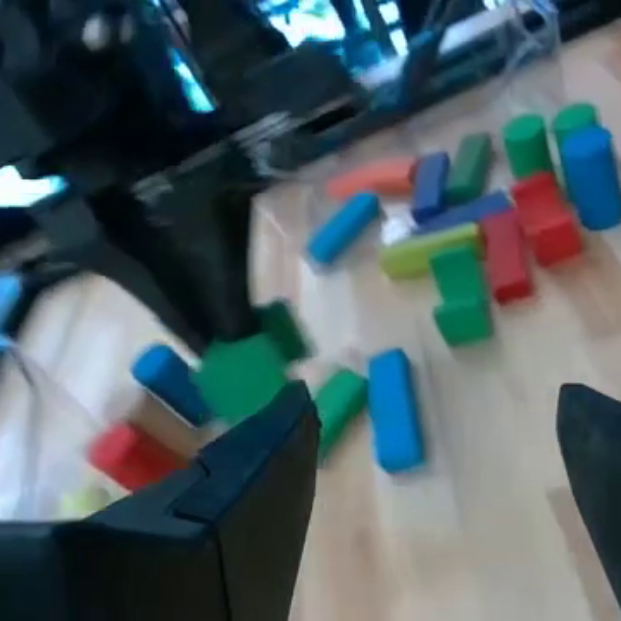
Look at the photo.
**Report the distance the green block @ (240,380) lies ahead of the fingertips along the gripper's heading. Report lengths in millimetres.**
about 102 millimetres

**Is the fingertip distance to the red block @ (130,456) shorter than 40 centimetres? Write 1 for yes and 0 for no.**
1

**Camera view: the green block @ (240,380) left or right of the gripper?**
left

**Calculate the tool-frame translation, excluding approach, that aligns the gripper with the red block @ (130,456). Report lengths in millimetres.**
left 158 millimetres; down 130 millimetres

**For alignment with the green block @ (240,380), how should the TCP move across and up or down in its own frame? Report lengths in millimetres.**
left 68 millimetres; down 44 millimetres

